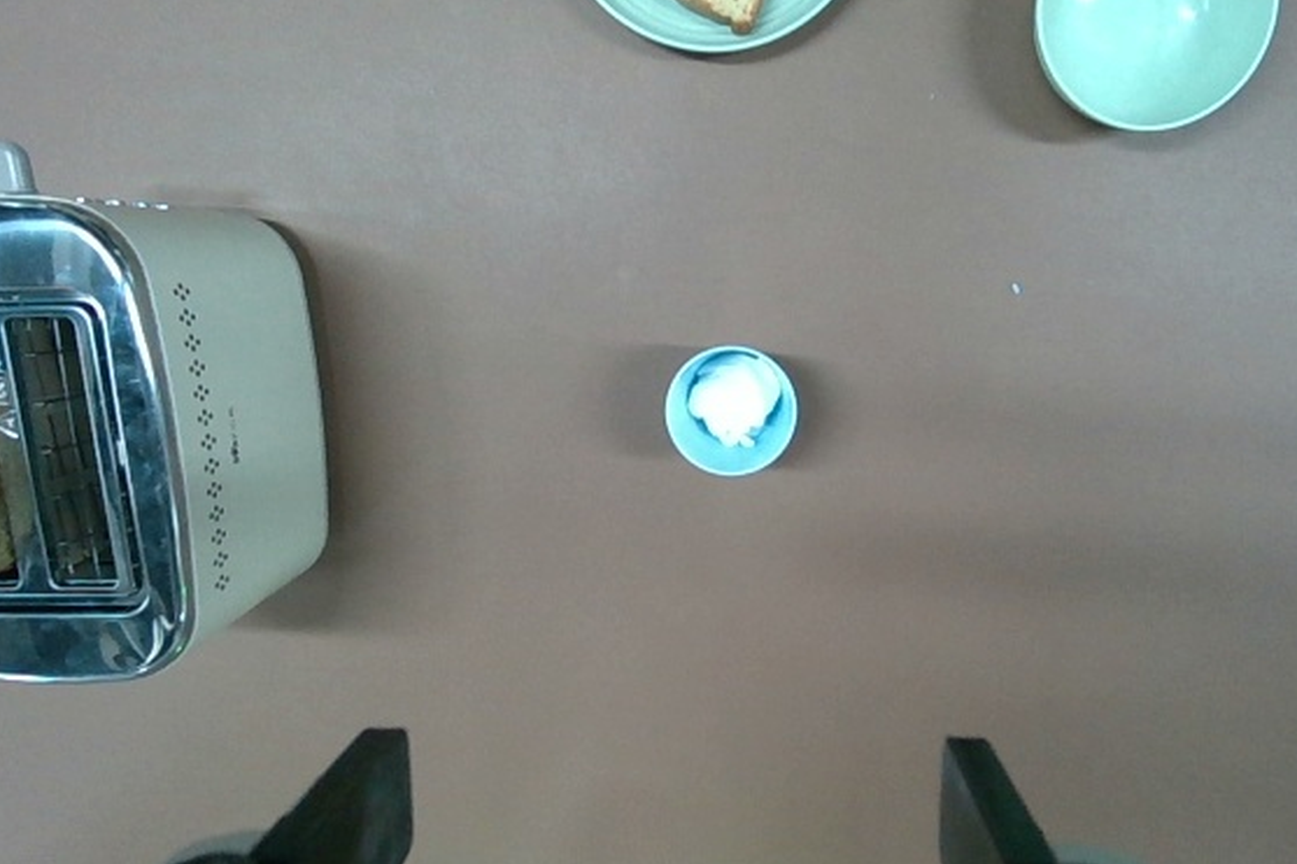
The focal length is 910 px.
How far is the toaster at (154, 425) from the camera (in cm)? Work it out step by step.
True size ≈ 25.2 cm
Opposite edges: (154, 203), (154, 671)
Size in the image = 671 - 203 = 468 px
Distance from the camera = focal length * true size / size in the image = 910 * 25.2 / 468 = 49.0 cm
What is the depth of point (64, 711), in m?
0.674
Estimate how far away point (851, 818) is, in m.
0.673
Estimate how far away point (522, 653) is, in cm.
65.5
